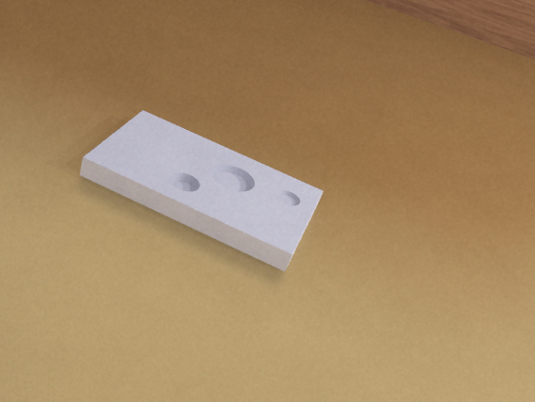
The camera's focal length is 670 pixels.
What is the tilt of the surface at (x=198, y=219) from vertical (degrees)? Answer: 0°.
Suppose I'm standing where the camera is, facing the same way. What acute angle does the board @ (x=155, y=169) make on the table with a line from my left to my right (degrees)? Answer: 18°.
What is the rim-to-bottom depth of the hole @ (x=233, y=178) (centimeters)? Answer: 0.6 centimeters.
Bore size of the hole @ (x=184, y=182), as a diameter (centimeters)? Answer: 2.2 centimeters.
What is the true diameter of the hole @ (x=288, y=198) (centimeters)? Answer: 1.7 centimeters.
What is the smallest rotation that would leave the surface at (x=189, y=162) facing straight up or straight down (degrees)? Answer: 0°.
